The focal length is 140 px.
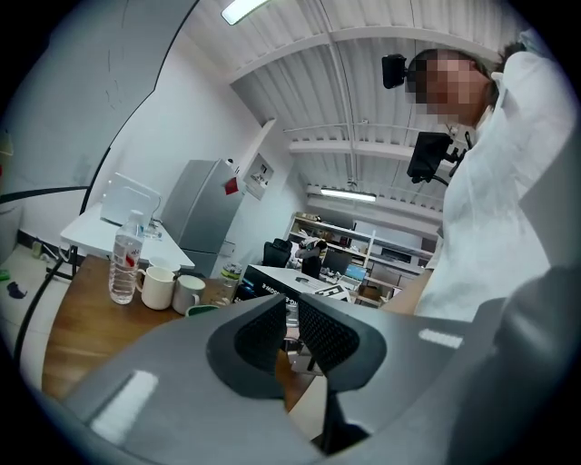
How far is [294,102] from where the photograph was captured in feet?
5.449

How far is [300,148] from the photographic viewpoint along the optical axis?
2441 millimetres

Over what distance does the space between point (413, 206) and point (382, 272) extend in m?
1.914

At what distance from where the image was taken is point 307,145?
2389 mm

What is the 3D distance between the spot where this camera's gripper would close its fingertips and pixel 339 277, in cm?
262.1

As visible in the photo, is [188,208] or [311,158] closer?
[188,208]

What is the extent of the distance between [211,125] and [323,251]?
7.188 feet

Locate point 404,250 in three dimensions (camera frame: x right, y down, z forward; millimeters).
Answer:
(2688, 514, 2727)

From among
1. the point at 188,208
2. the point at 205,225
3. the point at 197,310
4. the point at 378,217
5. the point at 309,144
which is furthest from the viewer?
the point at 378,217

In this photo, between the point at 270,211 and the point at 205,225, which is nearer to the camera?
the point at 205,225

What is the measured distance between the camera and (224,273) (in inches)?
15.08

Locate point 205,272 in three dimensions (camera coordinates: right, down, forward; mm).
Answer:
(-908, 466, 1272)

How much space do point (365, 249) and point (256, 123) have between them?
3419 mm

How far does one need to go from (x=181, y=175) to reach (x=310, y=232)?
10.164 ft

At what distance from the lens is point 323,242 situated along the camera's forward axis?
1.701m

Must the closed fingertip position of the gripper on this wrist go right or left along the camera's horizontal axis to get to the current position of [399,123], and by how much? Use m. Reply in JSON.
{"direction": "right", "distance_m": 1.415}

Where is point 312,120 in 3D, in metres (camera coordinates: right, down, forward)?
(0.341, -1.781, 1.896)

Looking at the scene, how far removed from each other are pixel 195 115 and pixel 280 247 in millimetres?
2298

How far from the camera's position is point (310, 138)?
2.329 meters

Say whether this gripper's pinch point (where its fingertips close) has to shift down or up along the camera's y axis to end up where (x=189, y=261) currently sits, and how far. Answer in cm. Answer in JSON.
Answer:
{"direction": "down", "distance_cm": 11.8}

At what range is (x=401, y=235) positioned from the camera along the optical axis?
3.212 m

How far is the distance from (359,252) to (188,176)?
10.510 feet

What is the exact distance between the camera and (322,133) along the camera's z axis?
6.912 ft

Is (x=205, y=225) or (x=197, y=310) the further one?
(x=205, y=225)

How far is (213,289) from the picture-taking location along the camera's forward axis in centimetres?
52.6

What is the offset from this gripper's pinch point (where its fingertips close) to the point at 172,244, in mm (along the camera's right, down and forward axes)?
(-766, 48, 594)

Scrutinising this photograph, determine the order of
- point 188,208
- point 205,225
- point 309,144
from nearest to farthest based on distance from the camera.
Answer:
point 188,208 → point 205,225 → point 309,144
